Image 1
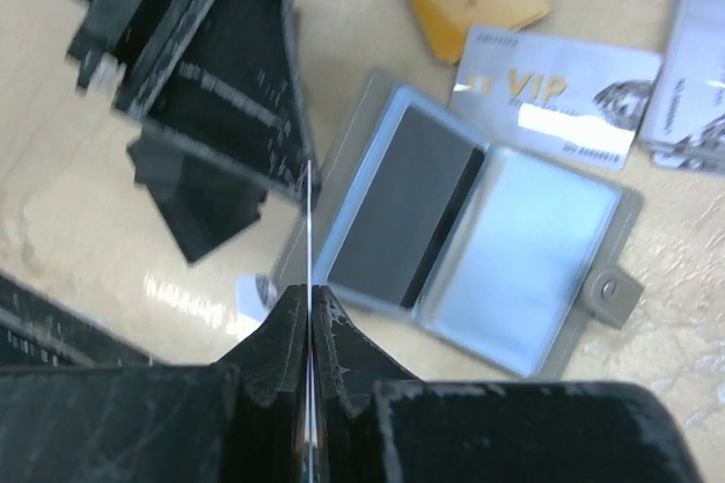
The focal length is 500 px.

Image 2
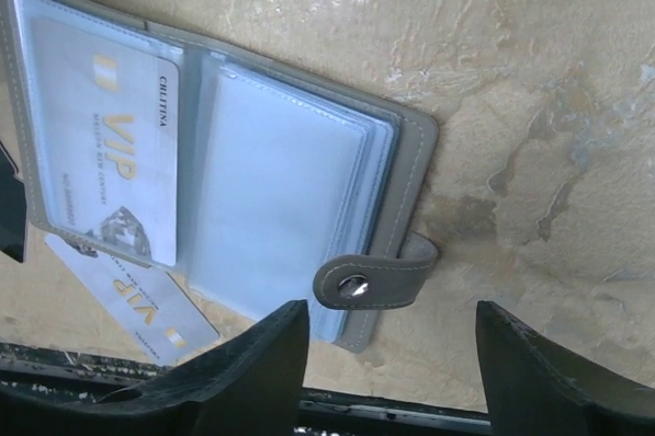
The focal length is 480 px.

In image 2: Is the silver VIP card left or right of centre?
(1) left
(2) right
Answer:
(1)
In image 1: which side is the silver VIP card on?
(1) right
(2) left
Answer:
(1)
